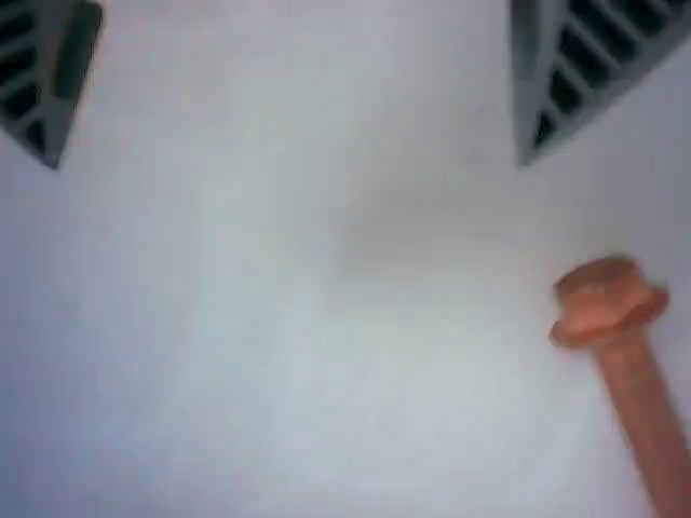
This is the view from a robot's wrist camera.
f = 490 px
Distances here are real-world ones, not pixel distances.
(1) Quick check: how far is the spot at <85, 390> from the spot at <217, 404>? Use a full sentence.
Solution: The spot at <217, 404> lies at a distance from the spot at <85, 390> of about 4.8 cm.
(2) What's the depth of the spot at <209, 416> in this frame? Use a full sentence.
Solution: The picture puts the spot at <209, 416> at a depth of 17.3 cm.
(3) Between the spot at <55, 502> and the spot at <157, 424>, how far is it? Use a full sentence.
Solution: In the real scene, the spot at <157, 424> and the spot at <55, 502> are separated by 4.5 cm, point to point.
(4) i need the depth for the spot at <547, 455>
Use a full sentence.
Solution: The range from the camera to the spot at <547, 455> is 16.6 cm.
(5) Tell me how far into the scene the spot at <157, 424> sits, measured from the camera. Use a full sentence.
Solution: Measured from the camera, the spot at <157, 424> is 17.3 cm away.
